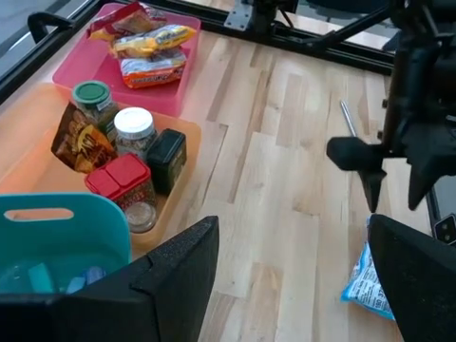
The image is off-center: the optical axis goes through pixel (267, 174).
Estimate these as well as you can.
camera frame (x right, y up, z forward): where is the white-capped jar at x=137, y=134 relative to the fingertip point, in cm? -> (-17.0, 6.7, 26.6)
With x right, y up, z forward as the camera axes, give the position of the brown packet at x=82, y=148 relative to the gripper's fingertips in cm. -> (-24.0, 5.0, 26.8)
